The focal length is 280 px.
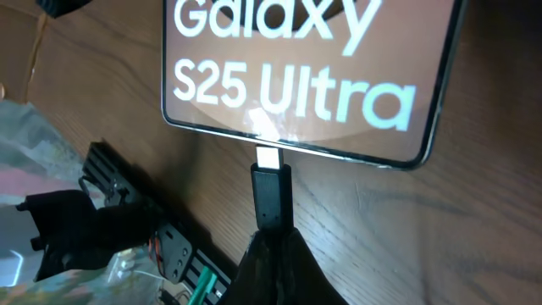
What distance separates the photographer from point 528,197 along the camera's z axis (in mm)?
219

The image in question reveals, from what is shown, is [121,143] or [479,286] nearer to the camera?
[479,286]

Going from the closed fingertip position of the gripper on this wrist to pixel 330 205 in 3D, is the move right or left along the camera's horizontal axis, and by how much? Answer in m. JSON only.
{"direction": "right", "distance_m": 0.068}

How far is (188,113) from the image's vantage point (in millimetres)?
89

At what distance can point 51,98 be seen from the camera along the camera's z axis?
621 millimetres

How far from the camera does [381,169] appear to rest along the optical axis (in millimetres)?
273

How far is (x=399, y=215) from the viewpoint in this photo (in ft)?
0.866

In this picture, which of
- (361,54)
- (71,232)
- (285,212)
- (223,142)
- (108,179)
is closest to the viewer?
(361,54)

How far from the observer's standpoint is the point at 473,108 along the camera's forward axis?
0.237m

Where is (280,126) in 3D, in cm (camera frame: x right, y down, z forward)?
(0.4, -0.7, 7.8)

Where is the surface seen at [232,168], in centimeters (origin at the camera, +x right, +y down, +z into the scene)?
(-4.7, 2.2, 36.2)

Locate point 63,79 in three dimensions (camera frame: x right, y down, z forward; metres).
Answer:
(-0.444, -0.157, 0.591)

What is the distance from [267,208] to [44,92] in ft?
2.538

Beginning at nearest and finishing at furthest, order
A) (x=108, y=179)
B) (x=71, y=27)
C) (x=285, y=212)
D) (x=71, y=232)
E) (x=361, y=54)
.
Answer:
(x=361, y=54), (x=285, y=212), (x=71, y=232), (x=108, y=179), (x=71, y=27)

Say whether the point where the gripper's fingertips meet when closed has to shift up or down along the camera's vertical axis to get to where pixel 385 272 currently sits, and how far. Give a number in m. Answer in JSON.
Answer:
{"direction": "down", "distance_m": 0.084}

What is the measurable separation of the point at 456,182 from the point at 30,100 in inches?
34.67

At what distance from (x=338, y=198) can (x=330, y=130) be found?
23.4 centimetres

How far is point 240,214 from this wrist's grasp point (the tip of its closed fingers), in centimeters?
26.6

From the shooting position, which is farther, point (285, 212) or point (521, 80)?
point (521, 80)

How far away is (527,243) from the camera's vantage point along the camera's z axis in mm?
218

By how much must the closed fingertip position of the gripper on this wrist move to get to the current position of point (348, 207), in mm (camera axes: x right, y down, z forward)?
(84, 24, 193)

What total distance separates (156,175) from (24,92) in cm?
55.6

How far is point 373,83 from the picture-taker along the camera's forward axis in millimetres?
67

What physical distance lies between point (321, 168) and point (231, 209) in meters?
0.135

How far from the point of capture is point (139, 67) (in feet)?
1.513

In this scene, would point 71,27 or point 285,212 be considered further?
point 71,27

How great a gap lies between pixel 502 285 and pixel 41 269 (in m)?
0.409
